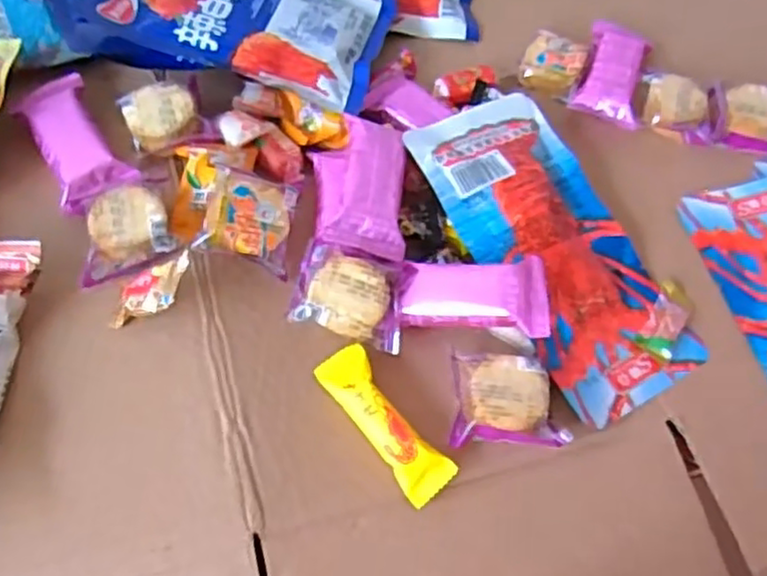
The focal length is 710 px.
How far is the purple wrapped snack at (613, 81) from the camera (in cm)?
49.4
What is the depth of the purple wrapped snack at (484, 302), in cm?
37.6
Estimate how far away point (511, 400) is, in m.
0.352
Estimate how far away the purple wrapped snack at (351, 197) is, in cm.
40.1
